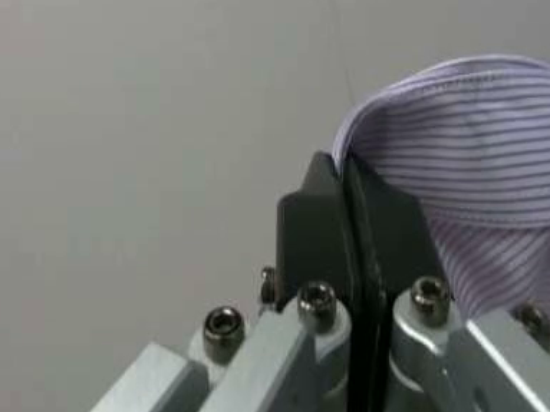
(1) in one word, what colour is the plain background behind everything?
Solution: grey
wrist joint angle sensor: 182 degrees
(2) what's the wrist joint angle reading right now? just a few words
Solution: 182 degrees
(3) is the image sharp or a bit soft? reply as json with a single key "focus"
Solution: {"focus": "a bit soft"}
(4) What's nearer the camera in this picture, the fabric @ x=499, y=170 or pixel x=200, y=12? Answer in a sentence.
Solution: Comparing the fabric @ x=499, y=170 with pixel x=200, y=12, the nearer to the camera is the fabric @ x=499, y=170.
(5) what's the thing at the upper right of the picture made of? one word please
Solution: fabric
